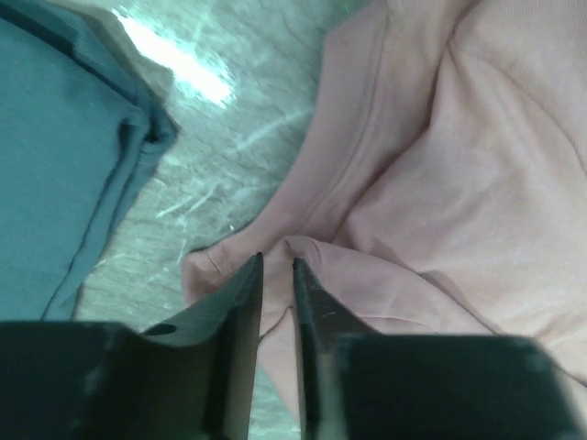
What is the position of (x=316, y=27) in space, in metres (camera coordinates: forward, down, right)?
(0.136, -0.074, 0.009)

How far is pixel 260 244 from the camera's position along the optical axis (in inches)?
7.67

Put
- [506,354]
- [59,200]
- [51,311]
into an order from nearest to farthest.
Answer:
[506,354], [59,200], [51,311]

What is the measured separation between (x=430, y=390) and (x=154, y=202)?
175 millimetres

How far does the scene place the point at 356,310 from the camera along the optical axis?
0.192 metres

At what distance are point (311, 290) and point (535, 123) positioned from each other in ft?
0.416

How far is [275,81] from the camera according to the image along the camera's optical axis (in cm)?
14.8

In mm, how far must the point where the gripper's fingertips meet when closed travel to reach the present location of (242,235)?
50

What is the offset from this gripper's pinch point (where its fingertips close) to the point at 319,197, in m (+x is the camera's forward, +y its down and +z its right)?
(0.029, -0.030, 0.020)

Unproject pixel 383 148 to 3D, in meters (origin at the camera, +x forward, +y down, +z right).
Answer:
(0.162, -0.033, 0.041)

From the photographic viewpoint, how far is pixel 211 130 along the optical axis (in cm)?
16.1

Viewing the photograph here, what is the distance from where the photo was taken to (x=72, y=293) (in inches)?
8.14

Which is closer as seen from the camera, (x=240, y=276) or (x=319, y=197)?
(x=240, y=276)

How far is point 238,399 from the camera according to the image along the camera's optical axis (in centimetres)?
8.5

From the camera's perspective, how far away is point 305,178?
6.74 inches

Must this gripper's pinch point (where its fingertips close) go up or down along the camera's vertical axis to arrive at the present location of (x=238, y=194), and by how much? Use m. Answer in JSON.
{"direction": "up", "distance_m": 0.032}

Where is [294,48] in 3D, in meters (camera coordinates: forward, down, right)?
(0.141, -0.069, 0.001)

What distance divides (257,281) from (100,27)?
0.114m

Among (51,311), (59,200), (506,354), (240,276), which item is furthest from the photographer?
(51,311)

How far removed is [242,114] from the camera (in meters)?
0.156

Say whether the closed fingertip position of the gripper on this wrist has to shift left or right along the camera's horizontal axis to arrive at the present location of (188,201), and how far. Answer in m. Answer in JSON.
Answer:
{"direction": "left", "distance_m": 0.047}

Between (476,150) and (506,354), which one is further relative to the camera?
(476,150)

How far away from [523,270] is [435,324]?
0.189 feet

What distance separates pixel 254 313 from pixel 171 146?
93 millimetres

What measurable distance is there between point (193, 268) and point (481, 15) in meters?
0.179

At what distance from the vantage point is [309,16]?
0.134m
